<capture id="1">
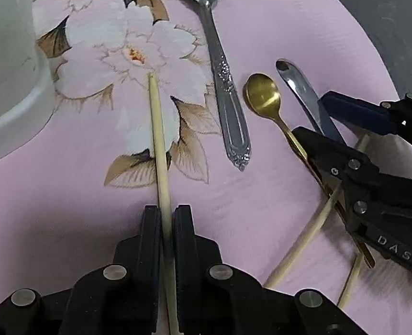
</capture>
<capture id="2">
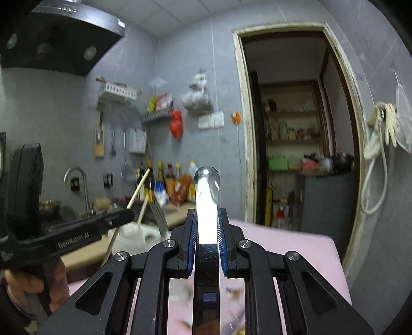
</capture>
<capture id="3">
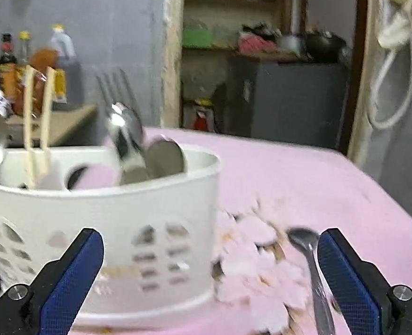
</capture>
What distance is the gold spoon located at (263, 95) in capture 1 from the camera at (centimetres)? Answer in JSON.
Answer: {"result_cm": 17.2}
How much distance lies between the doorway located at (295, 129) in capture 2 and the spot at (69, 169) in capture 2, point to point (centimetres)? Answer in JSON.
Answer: {"result_cm": 230.2}
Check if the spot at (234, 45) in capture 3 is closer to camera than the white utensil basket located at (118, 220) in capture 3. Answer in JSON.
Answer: {"result": false}
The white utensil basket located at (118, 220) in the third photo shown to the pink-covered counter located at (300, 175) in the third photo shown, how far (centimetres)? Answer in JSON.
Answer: {"result_cm": 36.0}
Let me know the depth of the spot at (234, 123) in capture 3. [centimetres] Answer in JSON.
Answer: {"result_cm": 157.0}
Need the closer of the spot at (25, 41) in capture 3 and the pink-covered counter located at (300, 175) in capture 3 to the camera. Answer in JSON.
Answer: {"result": "pink-covered counter located at (300, 175) in capture 3"}
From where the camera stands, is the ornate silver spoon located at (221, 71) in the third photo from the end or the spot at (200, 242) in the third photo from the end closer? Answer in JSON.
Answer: {"result": "spot at (200, 242) in the third photo from the end"}
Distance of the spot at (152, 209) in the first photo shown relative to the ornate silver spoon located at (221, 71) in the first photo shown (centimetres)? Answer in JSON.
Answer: {"result_cm": 9.9}
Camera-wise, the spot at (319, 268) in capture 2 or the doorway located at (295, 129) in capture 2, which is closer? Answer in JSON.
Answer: {"result": "spot at (319, 268) in capture 2"}
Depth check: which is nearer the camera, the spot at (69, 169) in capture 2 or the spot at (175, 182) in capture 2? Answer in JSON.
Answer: {"result": "spot at (69, 169) in capture 2"}
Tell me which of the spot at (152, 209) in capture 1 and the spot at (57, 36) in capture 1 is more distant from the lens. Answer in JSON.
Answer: {"result": "spot at (57, 36) in capture 1"}
